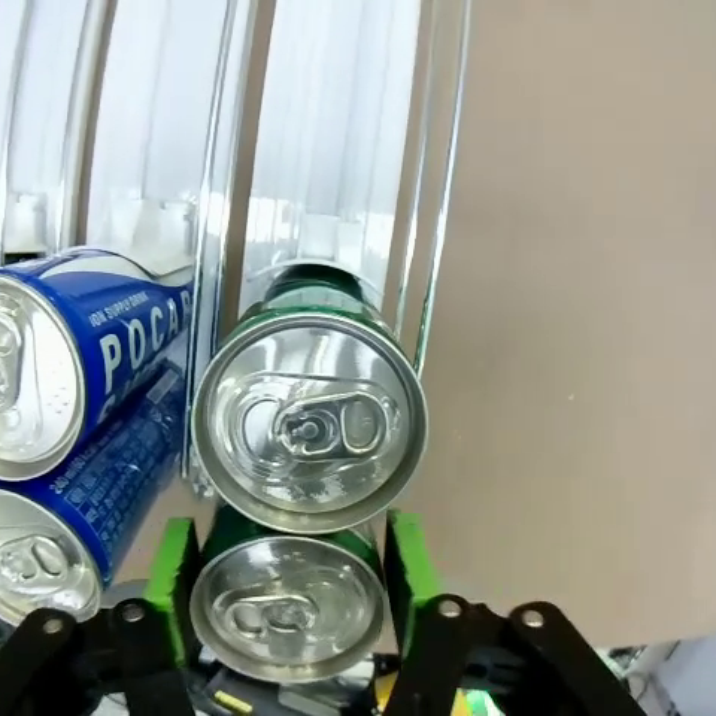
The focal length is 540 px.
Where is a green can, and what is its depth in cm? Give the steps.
Position in the image: (311, 425)
Opposite edges: (243, 317), (370, 515)
Apparent size = √((370 - 243)² + (515 - 317)²) = 235 px
Real size ≈ 5.2 cm
Distance from the camera = focal length · real size / apparent size = 540 · 5.2 / 235 = 11.9 cm
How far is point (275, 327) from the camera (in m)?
0.110
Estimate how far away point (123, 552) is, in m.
0.152
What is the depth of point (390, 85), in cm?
21.6
